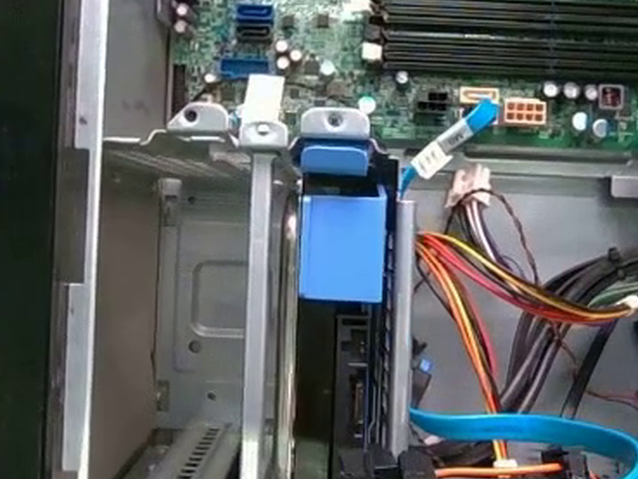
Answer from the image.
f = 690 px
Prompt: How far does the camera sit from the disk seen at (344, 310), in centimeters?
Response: 17.6 centimeters or so.

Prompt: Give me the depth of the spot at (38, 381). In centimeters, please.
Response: The depth is 15.8 centimeters.

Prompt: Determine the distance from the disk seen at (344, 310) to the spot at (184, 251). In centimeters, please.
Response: Looks like 16.8 centimeters.

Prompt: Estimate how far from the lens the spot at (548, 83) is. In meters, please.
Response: Maybe 0.299 meters.

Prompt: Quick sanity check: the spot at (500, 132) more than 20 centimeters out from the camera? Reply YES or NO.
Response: YES

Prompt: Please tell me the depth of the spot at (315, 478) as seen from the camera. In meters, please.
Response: I'd estimate 0.177 meters.

